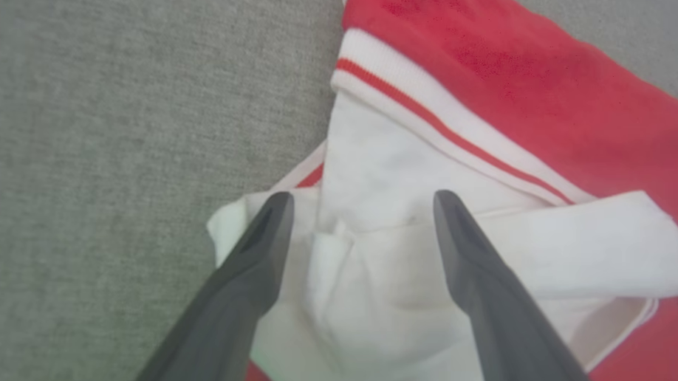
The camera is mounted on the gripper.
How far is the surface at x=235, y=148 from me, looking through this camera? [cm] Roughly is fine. approx. 12 centimetres
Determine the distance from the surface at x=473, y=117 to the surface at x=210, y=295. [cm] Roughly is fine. approx. 11 centimetres
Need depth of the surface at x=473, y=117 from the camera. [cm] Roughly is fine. approx. 14 centimetres
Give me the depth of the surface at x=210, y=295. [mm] approx. 73 millimetres
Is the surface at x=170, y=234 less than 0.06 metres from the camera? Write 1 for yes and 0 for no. 0
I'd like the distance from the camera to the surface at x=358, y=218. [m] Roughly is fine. approx. 0.12 metres
